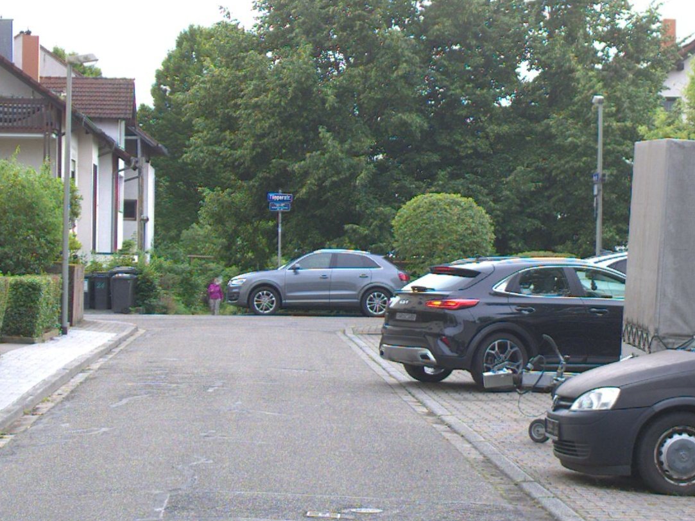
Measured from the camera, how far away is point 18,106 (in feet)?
221

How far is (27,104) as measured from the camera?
6758cm

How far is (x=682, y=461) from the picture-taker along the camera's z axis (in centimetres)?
1446

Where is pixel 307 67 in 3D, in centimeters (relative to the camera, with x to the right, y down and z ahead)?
(-97, -461, 5293)

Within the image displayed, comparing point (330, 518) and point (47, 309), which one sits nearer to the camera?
point (330, 518)

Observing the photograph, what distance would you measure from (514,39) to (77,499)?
43202mm

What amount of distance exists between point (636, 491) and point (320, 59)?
39.0m

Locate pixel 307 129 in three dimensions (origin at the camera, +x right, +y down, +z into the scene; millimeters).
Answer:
(-982, -3174, 53945)

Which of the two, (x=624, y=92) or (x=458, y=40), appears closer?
(x=624, y=92)

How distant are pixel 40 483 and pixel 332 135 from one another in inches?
1601

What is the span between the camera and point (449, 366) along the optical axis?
24747mm

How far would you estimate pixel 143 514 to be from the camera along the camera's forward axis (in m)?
12.5

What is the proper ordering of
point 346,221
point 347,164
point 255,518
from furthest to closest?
point 346,221
point 347,164
point 255,518

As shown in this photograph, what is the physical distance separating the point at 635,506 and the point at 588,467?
1428 mm

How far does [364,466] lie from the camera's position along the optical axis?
15.5 metres

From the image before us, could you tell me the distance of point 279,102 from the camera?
53.9 metres

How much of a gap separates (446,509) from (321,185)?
1603 inches

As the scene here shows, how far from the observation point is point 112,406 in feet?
69.0

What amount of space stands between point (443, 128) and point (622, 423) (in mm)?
42464

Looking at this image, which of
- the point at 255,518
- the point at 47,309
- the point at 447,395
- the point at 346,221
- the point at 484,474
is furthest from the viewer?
the point at 346,221

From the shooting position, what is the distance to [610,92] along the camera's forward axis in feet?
174

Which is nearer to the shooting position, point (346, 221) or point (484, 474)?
point (484, 474)

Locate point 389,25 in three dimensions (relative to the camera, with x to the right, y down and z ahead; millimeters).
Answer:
(1020, -5748, 54387)
